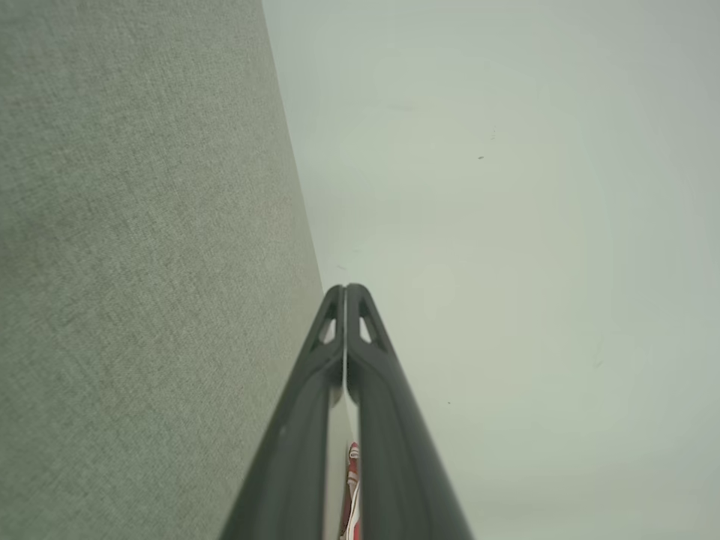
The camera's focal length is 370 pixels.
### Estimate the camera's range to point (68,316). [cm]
The depth is 14.0 cm.

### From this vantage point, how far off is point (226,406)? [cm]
It's roughly 24.8 cm from the lens.

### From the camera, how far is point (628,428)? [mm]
It's roughly 662 mm from the lens.

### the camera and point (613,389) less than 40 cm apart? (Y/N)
N

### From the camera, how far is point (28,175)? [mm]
Roughly 129 mm.

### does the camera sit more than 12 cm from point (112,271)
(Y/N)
Y

